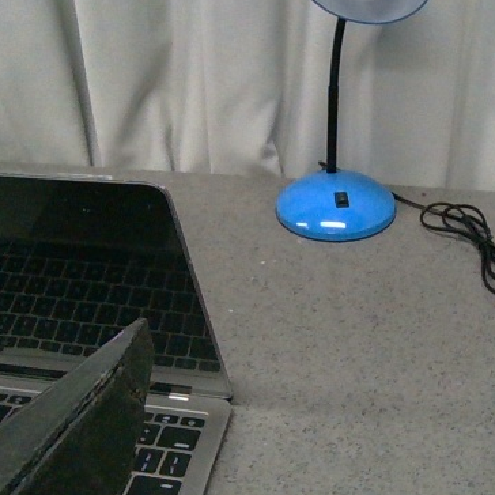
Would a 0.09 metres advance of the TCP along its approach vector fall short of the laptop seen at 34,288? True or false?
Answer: true
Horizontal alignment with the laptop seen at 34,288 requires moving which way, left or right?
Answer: left
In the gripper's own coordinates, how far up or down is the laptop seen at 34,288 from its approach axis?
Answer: down: 0.141 metres
